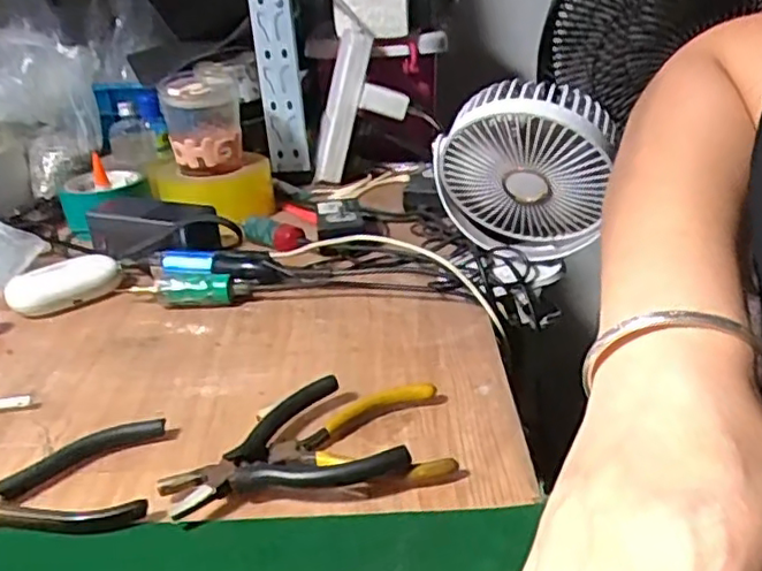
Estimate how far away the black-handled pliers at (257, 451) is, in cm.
40.2
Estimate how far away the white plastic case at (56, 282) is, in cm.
62.2
